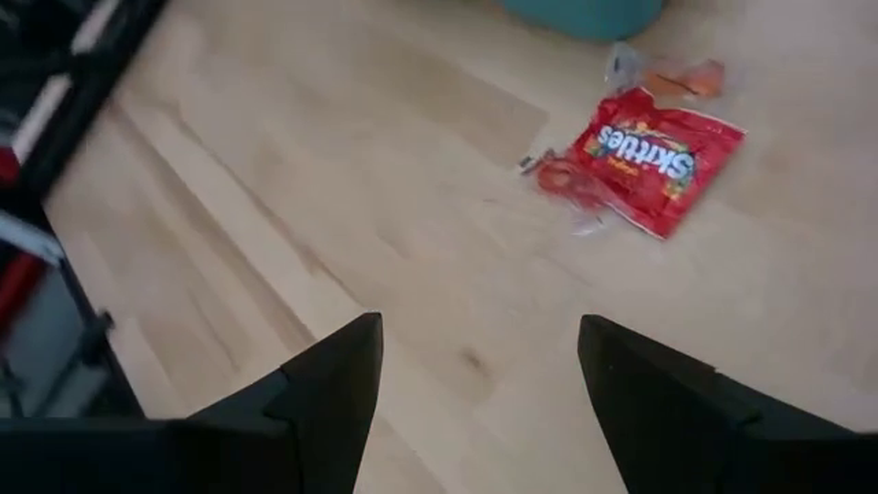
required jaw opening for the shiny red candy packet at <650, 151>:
79 mm
